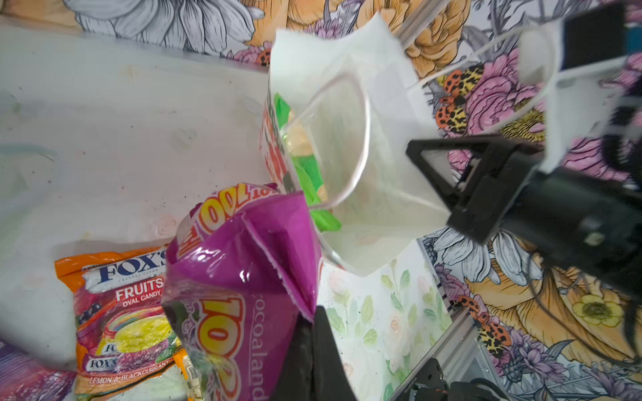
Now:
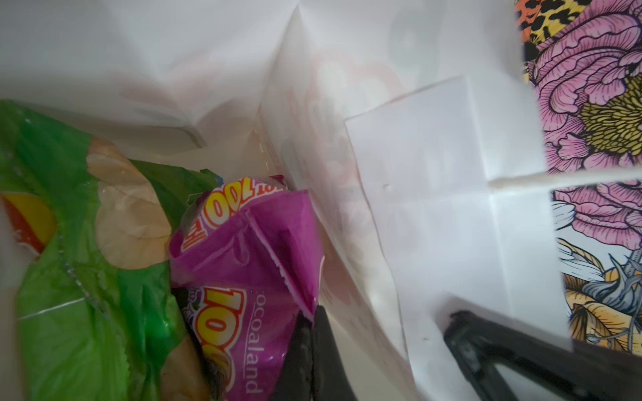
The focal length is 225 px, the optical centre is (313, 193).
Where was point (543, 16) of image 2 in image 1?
[462, 81]
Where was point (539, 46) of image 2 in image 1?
[465, 96]
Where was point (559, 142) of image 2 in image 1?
hidden
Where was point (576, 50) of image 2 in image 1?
[483, 96]
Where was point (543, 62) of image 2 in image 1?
[469, 104]
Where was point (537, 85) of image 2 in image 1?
[470, 117]
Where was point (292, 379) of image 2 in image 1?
on the gripper
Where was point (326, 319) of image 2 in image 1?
on the gripper
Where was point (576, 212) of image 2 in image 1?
hidden
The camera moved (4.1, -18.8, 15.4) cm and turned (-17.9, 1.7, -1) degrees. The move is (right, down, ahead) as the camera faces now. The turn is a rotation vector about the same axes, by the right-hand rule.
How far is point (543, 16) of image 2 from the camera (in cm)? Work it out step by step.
Match in image 1: (462, 81)
Lens distortion: small, but non-square pixels can throw off triangulation
Depth ≈ 32.5 cm
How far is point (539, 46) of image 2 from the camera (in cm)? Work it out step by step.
Match in image 1: (465, 96)
Lens distortion: small, but non-square pixels can throw off triangulation
Depth ≈ 33.7 cm
